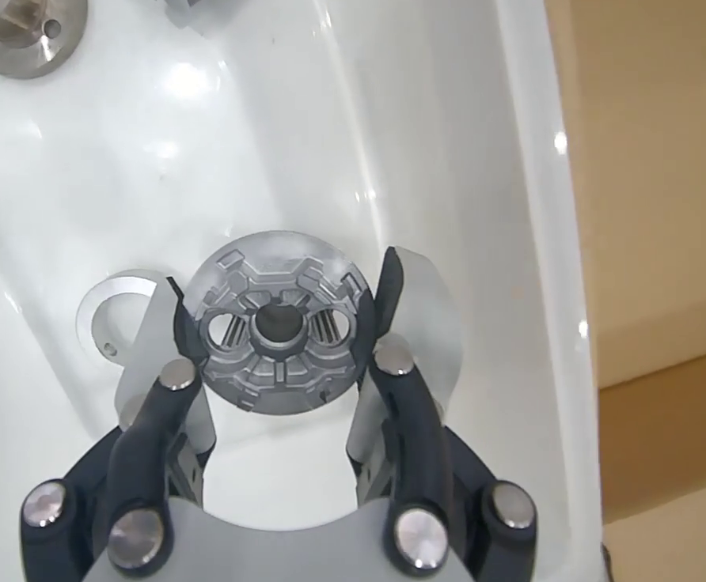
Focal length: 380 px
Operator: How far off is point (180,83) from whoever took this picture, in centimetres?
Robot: Close to 14.1 centimetres.
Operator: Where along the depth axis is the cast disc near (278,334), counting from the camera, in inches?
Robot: It's about 4.4 inches away.
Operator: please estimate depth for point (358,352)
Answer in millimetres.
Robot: About 112 millimetres.
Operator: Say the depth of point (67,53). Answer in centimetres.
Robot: Close to 12.2 centimetres.
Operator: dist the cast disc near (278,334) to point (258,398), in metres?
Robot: Roughly 0.020 metres in a straight line.
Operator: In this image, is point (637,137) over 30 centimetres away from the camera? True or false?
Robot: false
